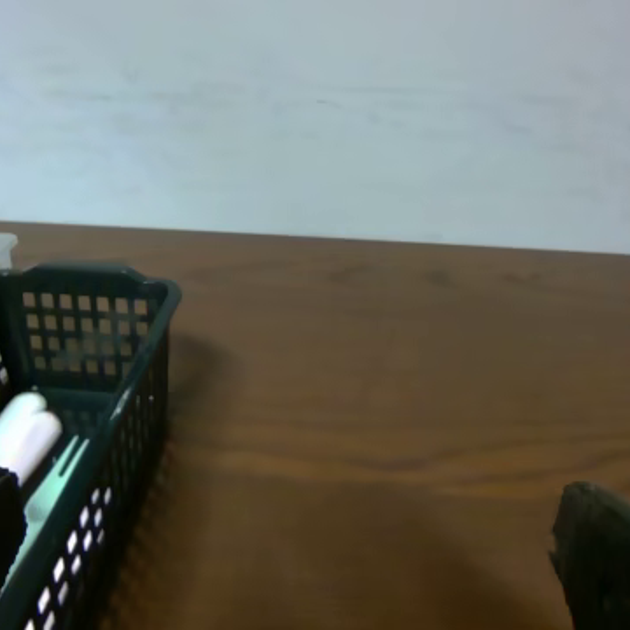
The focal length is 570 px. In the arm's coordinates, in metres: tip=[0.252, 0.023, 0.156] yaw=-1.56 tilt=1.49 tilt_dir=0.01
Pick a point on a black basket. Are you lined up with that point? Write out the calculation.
Black basket: pixel (53, 329)
Spot straight below the gripper: below the picture
Offset right in the picture ~ -0.154 m
Offset up in the picture ~ 0.251 m
Picture right, in the arm's axes = (cos(yaw), sin(yaw)) = (cos(-1.56), sin(-1.56)) = (0.011, -1.000)
Picture up, in the arm's axes = (-sin(yaw), cos(yaw)) = (1.000, 0.011)
Move = offset right * picture right + offset up * picture up = -0.154 * (0.011, -1.000) + 0.251 * (1.000, 0.011) = (0.249, 0.157) m
Target = tip + move = (0.252, 0.023) + (0.249, 0.157) = (0.501, 0.180) m
Distance to move = sqrt(0.249**2 + 0.157**2) = 0.294 m
Lined up (within 0.02 m)? 0.294 >= 0.02, so no
